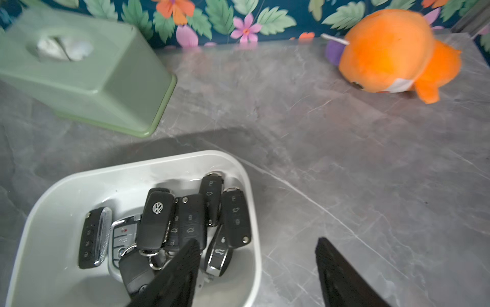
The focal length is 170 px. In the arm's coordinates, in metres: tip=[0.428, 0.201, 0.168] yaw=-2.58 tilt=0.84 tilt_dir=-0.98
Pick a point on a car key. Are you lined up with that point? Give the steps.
Car key: at (235, 219)
Going straight down, the gripper lands at: (255, 236)
Error right in the image: about -0.025 m
Error up in the image: about 0.016 m
Image right, in the arm's axes = (cos(yaw), sin(yaw)) = (cos(-2.58), sin(-2.58)) = (-0.846, -0.533)
Image up, in the arm's axes = (-sin(yaw), cos(yaw)) = (0.533, -0.846)
Move = error right * image right + error up * image up = -0.025 * (-0.846, -0.533) + 0.016 * (0.533, -0.846) = (0.030, 0.000) m
Target = tip + move = (0.428, 0.201) + (0.030, 0.000) = (0.458, 0.201) m
Length of the move = sqrt(0.030^2 + 0.000^2) = 0.030 m
Lined up (within 0.02 m)? 0.030 >= 0.02, so no
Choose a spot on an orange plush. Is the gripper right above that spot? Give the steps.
Orange plush: at (393, 58)
Going straight down, the gripper lands at: (255, 236)
Error right in the image: about 0.185 m
Error up in the image: about 0.205 m
Image right, in the arm's axes = (cos(yaw), sin(yaw)) = (cos(-2.58), sin(-2.58)) = (-0.846, -0.533)
Image up, in the arm's axes = (-sin(yaw), cos(yaw)) = (0.533, -0.846)
Move = error right * image right + error up * image up = 0.185 * (-0.846, -0.533) + 0.205 * (0.533, -0.846) = (-0.047, -0.272) m
Target = tip + move = (0.428, 0.201) + (-0.047, -0.272) = (0.381, -0.071) m
Length of the move = sqrt((-0.047)^2 + (-0.272)^2) = 0.276 m
Lined up (within 0.02 m)? 0.276 >= 0.02, so no
